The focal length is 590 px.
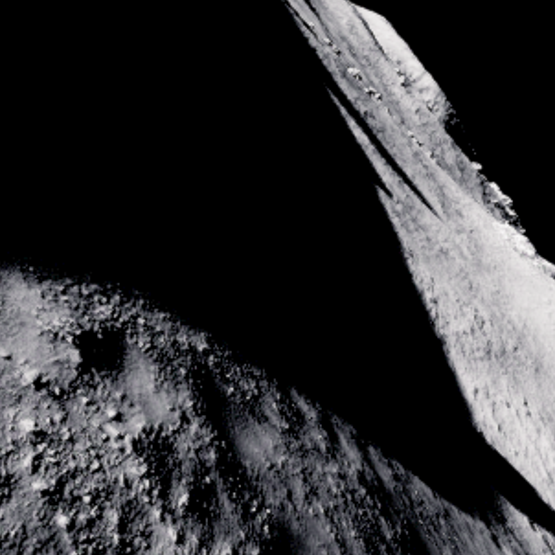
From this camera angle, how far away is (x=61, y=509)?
9.05ft

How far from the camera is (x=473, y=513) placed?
15.5 m

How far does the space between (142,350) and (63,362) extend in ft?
3.03

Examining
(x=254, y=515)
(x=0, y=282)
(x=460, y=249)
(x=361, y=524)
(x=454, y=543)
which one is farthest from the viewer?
(x=460, y=249)

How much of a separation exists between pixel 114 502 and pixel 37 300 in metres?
1.49

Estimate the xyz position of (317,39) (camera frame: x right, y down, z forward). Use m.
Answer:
(5.50, -28.86, 78.21)

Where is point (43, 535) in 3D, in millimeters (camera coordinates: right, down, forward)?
(-1020, 1154, 2577)

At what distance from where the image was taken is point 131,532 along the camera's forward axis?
2994mm

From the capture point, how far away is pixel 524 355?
48648 mm

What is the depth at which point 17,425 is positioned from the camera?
2964mm

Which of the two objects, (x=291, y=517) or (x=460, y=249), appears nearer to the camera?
(x=291, y=517)

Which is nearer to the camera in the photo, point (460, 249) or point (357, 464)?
point (357, 464)

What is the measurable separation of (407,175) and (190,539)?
7193 centimetres

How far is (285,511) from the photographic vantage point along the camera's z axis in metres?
4.50

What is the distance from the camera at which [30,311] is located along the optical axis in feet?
12.4

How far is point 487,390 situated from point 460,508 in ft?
78.1

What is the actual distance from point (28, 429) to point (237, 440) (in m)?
2.05

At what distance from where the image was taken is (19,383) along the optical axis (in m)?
3.21

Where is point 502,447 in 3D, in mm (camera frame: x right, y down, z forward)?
(12370, 9417, 30084)

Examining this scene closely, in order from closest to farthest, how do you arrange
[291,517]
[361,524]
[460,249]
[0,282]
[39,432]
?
1. [39,432]
2. [0,282]
3. [291,517]
4. [361,524]
5. [460,249]

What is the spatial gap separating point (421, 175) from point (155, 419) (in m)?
78.7

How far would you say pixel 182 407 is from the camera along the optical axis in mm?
4360

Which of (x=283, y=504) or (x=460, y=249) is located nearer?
(x=283, y=504)
